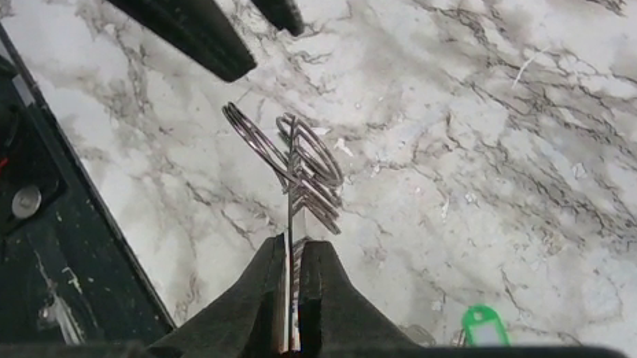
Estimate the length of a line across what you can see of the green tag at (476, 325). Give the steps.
Actual span ≈ 2.2 cm
Edge pixels: (463, 326), (501, 324)
Span in the image = √((501 - 463)² + (326 - 324)²) = 38 px
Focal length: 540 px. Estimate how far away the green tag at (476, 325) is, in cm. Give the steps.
Depth = focal length · actual span / span in the image = 540 · 2.2 / 38 = 31.3 cm
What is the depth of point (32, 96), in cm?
51.0
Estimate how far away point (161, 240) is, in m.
0.413
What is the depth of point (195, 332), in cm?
8.3
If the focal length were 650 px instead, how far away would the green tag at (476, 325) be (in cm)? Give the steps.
Depth = focal length · actual span / span in the image = 650 · 2.2 / 38 = 37.6 cm
